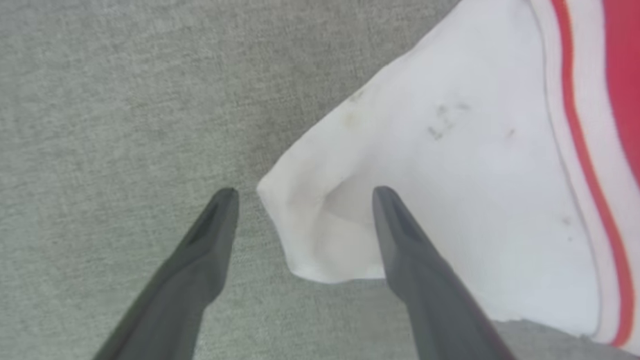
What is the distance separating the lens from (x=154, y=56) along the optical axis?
0.362 feet

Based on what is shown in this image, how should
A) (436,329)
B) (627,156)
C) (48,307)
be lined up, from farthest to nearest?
1. (48,307)
2. (627,156)
3. (436,329)

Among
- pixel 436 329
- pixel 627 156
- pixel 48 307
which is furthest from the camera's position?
pixel 48 307

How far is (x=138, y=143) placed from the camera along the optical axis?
0.12 m

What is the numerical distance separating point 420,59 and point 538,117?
4.5 cm

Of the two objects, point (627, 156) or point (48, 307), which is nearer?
point (627, 156)

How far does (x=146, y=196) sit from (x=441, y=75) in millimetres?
110

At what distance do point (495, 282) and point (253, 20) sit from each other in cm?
12.3

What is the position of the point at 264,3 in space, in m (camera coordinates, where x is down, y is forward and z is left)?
(-0.057, 0.107, 0.018)

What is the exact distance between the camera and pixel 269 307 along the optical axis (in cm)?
12.6

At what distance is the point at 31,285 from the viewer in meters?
0.13

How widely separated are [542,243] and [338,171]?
0.08m

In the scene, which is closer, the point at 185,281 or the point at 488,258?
the point at 185,281

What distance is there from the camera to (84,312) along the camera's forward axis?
0.13 meters

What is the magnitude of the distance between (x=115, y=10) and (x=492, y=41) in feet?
0.41

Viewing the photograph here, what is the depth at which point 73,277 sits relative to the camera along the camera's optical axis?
0.412ft

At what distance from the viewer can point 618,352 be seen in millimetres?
135

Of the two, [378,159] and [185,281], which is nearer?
[185,281]

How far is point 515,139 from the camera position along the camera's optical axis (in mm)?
114

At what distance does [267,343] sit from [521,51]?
13.9 centimetres

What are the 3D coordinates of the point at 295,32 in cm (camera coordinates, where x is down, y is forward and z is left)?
(-4.8, 10.8, 0.8)

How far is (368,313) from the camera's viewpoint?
12.7 cm

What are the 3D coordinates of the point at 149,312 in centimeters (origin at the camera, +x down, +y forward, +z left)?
(2.5, 6.4, 3.3)
